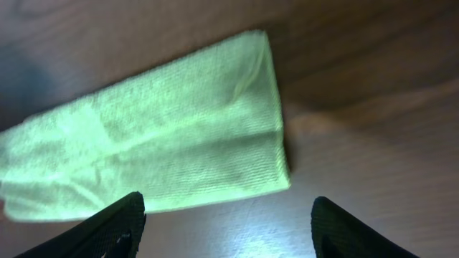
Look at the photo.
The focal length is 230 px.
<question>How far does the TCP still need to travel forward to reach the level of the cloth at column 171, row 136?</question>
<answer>Looks like 10.8 cm.</answer>
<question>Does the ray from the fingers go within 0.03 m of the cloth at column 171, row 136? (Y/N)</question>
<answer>N</answer>
